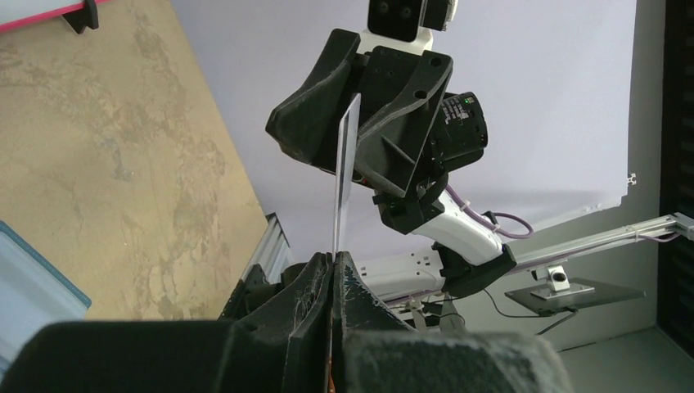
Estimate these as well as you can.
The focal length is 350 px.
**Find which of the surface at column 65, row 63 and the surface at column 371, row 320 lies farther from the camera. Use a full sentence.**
Between the surface at column 65, row 63 and the surface at column 371, row 320, the object deeper in the scene is the surface at column 65, row 63.

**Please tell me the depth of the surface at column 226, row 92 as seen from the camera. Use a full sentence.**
Relative to the camera, the surface at column 226, row 92 sits at a depth of 29.4 inches.

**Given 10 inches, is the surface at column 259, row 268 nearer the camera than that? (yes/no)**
no

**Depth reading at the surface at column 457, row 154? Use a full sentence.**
The surface at column 457, row 154 has a depth from the camera of 13.1 inches.

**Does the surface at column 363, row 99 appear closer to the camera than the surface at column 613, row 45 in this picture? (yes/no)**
yes

